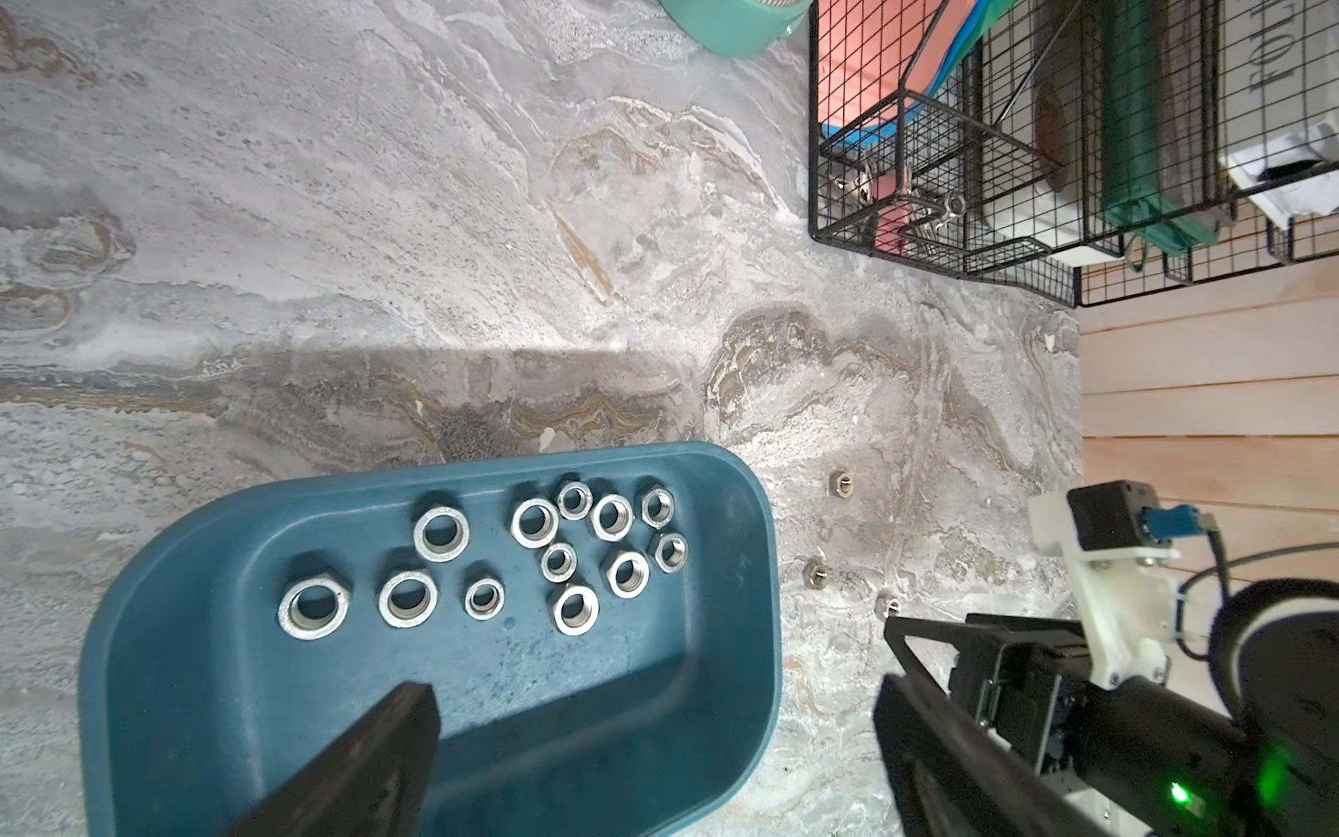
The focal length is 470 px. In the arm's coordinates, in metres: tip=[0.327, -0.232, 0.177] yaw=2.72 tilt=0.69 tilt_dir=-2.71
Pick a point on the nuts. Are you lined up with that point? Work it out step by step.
Nuts: pixel (290, 618)
Going straight down, the gripper lands at: (505, 546)
Offset right in the image ~ -0.085 m
Offset up in the image ~ -0.017 m
Image right, in the arm's axes = (cos(yaw), sin(yaw)) = (cos(2.72), sin(2.72)) = (-0.912, 0.409)
Image up, in the arm's axes = (-sin(yaw), cos(yaw)) = (-0.409, -0.912)
Move = offset right * image right + offset up * image up = -0.085 * (-0.912, 0.409) + (-0.017) * (-0.409, -0.912) = (0.084, -0.019) m
Goal = tip + move = (0.327, -0.232) + (0.084, -0.019) = (0.411, -0.251) m
Length of the move = sqrt(0.084**2 + (-0.019)**2) = 0.086 m
Lined up (within 0.02 m)? 0.086 >= 0.02, so no
